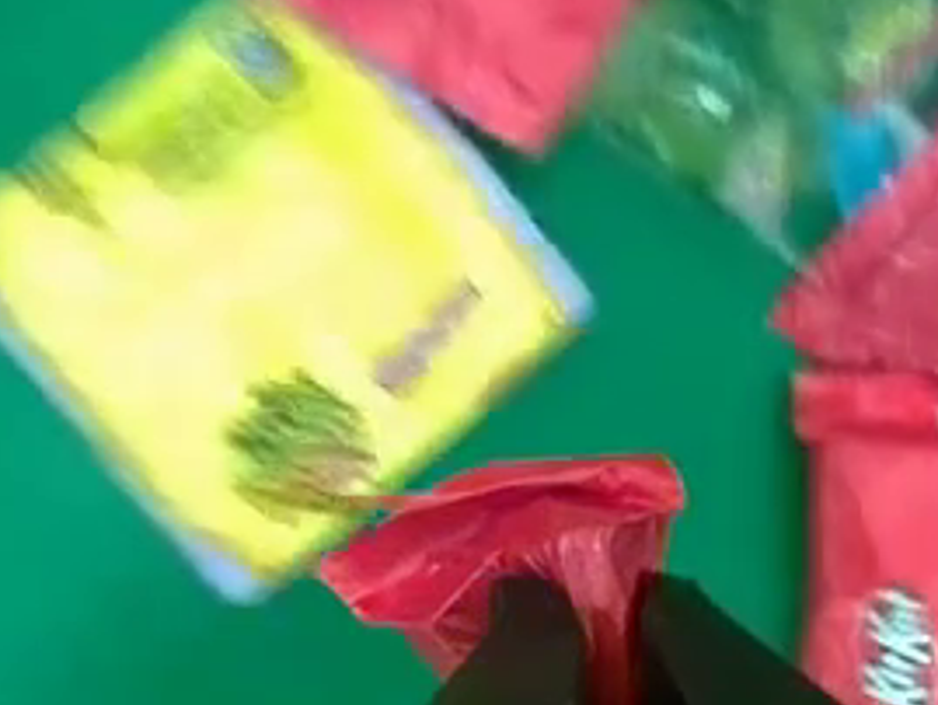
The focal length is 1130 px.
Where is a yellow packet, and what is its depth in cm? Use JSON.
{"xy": [259, 266], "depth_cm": 18.6}
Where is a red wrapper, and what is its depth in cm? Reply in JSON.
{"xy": [908, 444], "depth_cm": 19.1}
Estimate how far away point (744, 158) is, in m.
0.197
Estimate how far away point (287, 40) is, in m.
0.192
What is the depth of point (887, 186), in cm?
19.7
